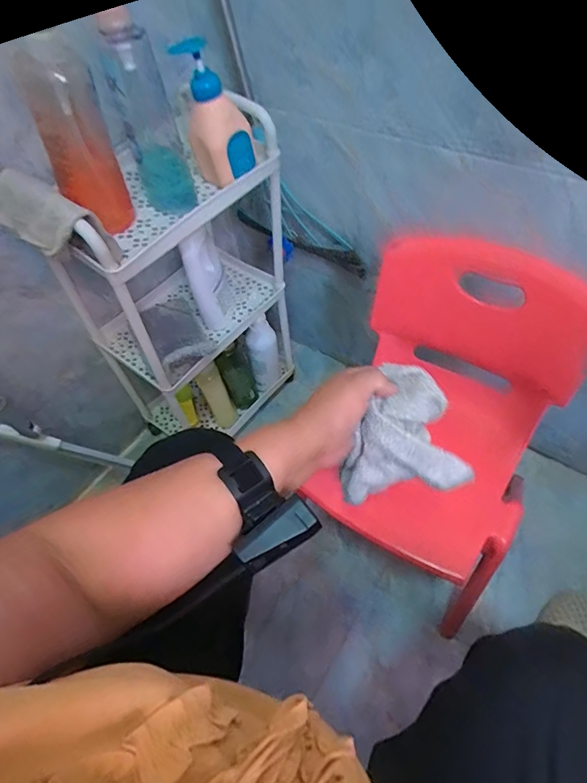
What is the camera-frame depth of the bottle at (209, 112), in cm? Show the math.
Opposite edges: (186, 38), (234, 180)
Real span across the line of sight ~ 18.6 cm
Span in pixels = sqrt((234 - 186)**2 + (180 - 38)**2) = 150 px
Focal length ~ 450 px
Depth = focal length * real span / span in pixels = 450 * 18.6 / 150 = 55.8 cm
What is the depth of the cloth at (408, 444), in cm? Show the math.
Opposite edges: (383, 363), (382, 490)
Real span across the line of sight ~ 12.3 cm
Span in pixels = sqrt((383 - 382)**2 + (490 - 363)**2) = 127 px
Depth = focal length * real span / span in pixels = 450 * 12.3 / 127 = 43.6 cm
